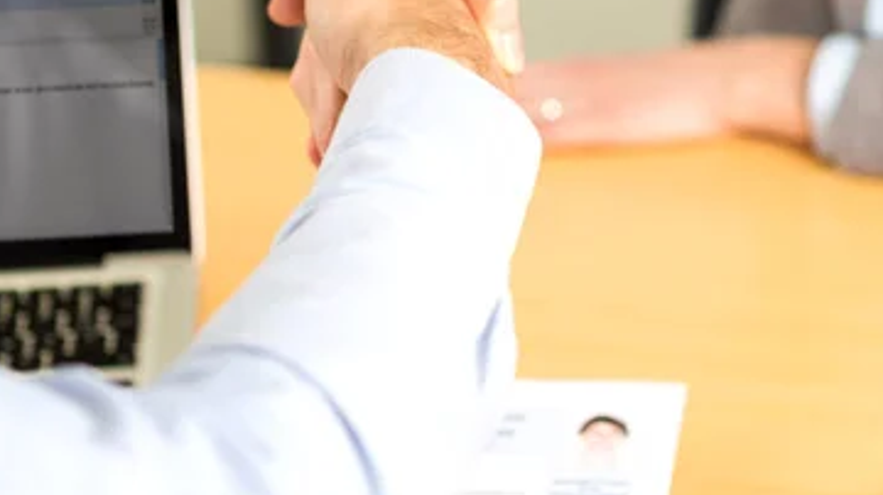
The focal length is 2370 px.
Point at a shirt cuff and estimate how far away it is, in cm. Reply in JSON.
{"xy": [442, 128], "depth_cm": 94.9}
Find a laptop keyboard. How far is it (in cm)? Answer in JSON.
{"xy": [30, 324], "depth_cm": 122.6}
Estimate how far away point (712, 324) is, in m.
1.280
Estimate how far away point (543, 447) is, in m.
1.173
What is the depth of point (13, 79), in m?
1.235
